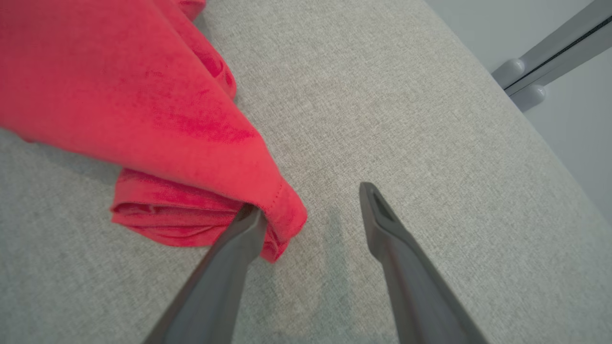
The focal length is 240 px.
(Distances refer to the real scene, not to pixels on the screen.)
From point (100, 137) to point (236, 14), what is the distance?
0.461ft

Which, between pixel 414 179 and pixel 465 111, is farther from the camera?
pixel 465 111

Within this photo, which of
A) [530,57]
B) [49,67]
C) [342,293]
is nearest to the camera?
[49,67]

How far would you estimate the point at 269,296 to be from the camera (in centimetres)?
12.5

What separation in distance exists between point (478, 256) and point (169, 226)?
0.625 feet

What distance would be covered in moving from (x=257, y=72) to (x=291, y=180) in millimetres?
79

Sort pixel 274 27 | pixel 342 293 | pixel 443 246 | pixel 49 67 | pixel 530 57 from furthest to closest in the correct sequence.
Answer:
pixel 530 57
pixel 274 27
pixel 443 246
pixel 342 293
pixel 49 67

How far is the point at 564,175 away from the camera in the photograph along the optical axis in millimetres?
205

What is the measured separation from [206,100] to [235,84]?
0.192ft

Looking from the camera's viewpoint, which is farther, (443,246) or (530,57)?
(530,57)

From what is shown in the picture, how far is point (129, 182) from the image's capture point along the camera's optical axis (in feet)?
0.331

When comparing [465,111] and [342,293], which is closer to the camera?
[342,293]

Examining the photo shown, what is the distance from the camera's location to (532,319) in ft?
0.493

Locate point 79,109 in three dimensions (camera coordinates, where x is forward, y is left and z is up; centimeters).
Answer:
(8.4, 8.3, 2.3)

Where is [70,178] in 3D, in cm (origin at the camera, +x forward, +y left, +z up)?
(12.6, 12.9, -0.4)

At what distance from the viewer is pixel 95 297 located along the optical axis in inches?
4.47

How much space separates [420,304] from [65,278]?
0.162 meters

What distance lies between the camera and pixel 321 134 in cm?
15.7

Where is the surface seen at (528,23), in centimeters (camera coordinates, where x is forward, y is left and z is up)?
(41.0, -41.4, 27.6)

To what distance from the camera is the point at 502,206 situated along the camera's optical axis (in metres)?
0.172

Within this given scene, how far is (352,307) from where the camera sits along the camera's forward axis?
13.0 centimetres

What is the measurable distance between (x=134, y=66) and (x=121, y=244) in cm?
9.1

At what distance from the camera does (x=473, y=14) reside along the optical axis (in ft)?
1.557
